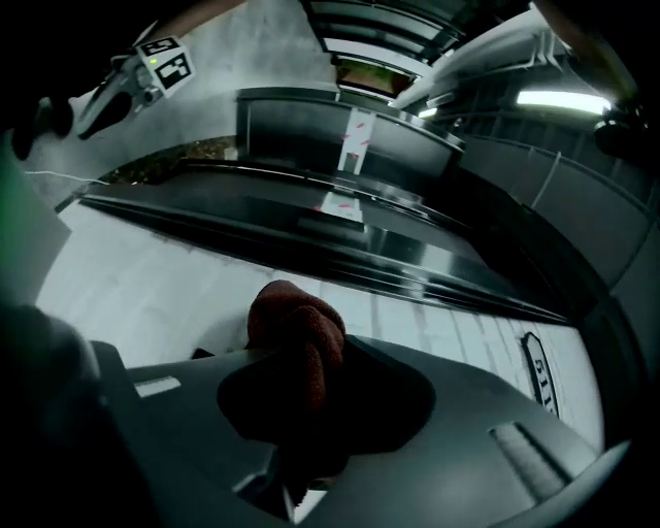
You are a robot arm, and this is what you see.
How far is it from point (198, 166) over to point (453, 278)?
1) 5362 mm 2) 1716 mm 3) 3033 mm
2
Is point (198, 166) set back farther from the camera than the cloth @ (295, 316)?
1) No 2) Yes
2
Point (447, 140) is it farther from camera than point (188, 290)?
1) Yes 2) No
1
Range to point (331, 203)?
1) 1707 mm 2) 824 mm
2
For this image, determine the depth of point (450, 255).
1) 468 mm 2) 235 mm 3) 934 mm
2
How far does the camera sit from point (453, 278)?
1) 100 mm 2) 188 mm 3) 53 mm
2
